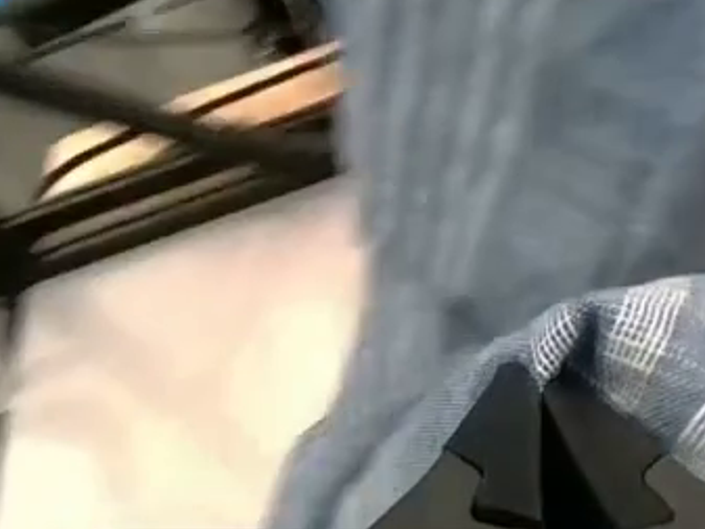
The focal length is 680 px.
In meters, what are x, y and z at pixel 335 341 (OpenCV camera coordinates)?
(-0.008, 0.047, 0.416)

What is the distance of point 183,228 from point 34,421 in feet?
0.523

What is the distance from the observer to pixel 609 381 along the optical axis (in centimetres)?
9.7

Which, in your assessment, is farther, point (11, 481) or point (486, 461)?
point (11, 481)

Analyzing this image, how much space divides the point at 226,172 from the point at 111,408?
183 mm

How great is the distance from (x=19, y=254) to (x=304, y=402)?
257 millimetres

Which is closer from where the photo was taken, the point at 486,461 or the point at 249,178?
the point at 486,461

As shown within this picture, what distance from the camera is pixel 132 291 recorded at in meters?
0.499

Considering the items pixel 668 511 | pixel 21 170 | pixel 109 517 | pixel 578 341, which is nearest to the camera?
pixel 668 511

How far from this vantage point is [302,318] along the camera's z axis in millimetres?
435

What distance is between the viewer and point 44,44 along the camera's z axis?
692 mm

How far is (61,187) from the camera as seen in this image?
54.8cm

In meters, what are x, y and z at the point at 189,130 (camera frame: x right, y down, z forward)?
(-0.100, -0.084, 0.452)

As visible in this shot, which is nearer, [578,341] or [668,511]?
[668,511]

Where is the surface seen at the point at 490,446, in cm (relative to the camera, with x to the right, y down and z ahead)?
(1.5, 2.0, 7.4)

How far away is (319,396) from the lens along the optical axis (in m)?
0.396

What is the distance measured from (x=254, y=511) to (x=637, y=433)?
1.057 feet

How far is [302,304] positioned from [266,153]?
110 mm

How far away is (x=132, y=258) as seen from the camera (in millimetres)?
521

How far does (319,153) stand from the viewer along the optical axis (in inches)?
19.22

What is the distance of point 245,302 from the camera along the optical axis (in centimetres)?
46.0

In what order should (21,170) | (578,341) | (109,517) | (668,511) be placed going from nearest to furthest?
(668,511)
(578,341)
(109,517)
(21,170)
